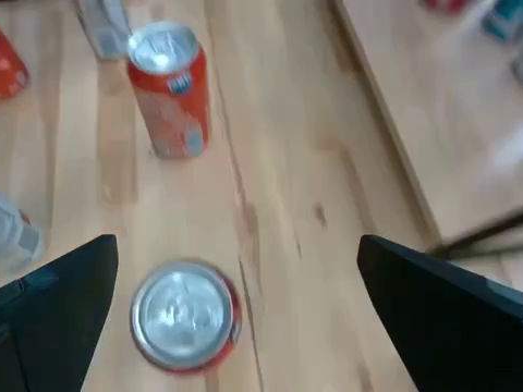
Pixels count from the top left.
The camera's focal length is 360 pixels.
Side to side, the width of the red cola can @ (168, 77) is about 6 centimetres.
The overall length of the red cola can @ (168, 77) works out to 12 centimetres.
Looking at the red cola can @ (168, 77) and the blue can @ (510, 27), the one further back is the blue can.
